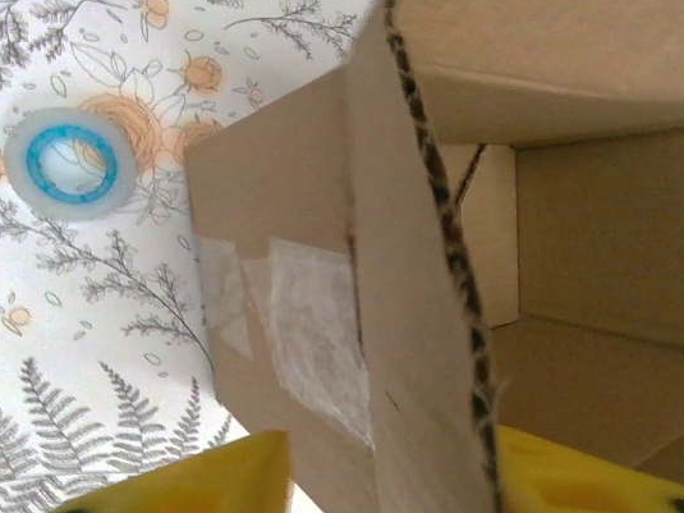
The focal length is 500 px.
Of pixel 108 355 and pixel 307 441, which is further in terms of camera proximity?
pixel 108 355

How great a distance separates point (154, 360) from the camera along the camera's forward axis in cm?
24.9

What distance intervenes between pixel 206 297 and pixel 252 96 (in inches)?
4.52

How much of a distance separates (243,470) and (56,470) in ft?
0.65

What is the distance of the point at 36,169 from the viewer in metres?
0.22

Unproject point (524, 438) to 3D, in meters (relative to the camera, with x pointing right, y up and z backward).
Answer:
(0.031, -0.031, -0.081)

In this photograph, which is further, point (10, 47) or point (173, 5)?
point (173, 5)

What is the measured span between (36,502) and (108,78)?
0.20m

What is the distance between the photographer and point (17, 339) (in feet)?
0.73

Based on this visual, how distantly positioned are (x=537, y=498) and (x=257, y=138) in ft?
0.41

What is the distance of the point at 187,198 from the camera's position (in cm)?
26.1

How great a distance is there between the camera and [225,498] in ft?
0.22

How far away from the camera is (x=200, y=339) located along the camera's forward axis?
260 millimetres

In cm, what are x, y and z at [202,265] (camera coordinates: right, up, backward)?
(-6.9, -0.5, -25.0)

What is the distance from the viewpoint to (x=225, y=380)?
9.49 inches

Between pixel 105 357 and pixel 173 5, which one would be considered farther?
pixel 173 5

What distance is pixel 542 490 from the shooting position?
2.63 inches

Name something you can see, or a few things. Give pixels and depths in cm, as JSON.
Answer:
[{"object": "blue-cored tape roll", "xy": [70, 161], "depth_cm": 22.4}]
